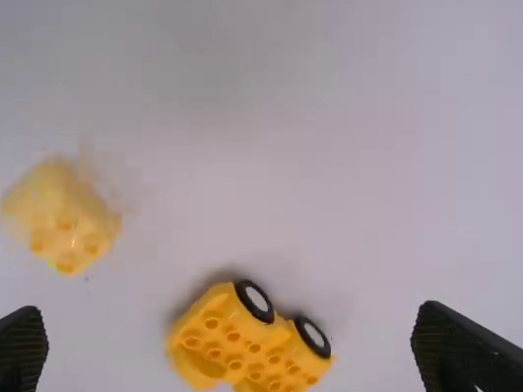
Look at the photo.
> Quick check: fingertips to the studded yellow block at 64,222, along the approach axis, how far?
Around 72 mm to go.
> Relative to my gripper, is the studded yellow block at 64,222 on the left or the right?
Left for the studded yellow block at 64,222.
